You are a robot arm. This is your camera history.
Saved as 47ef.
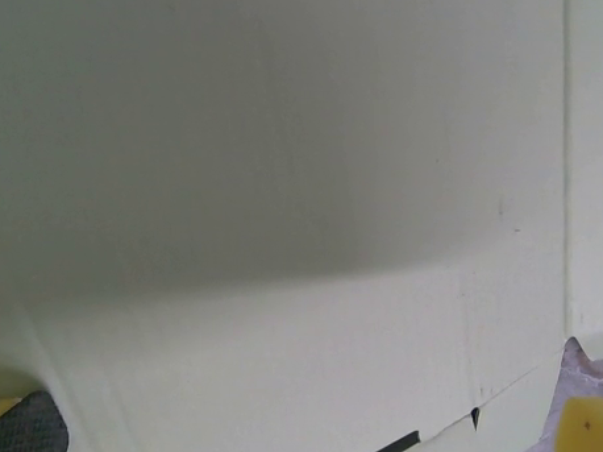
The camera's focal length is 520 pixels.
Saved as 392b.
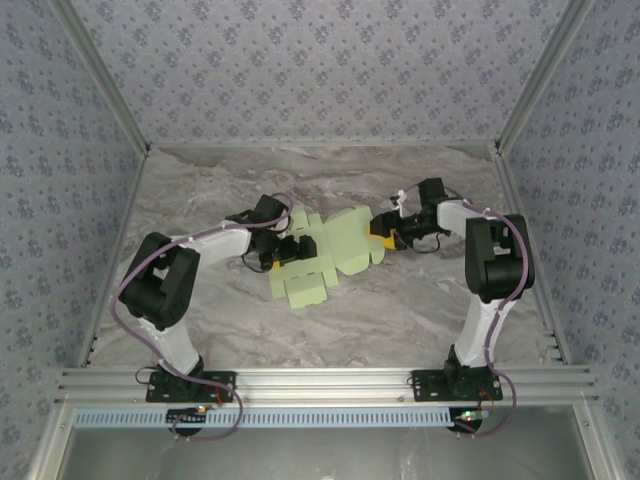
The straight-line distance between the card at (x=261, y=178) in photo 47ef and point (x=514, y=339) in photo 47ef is 0.101 m.
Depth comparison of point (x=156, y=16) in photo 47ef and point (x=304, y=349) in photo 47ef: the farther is point (x=304, y=349) in photo 47ef.
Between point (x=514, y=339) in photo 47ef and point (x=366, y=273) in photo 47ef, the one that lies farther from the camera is point (x=514, y=339) in photo 47ef.
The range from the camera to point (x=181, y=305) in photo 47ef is 0.101 m.
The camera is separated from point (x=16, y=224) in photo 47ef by 0.084 m.
